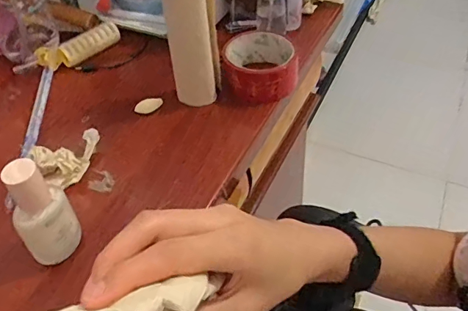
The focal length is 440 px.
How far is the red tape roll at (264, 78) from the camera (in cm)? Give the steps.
Edges: (223, 67), (299, 67)
Real size: about 9.2 cm
Size in pixels = 299 - 223 = 76 px
Distance from the camera = focal length * real size / size in pixels = 440 * 9.2 / 76 = 53.3 cm
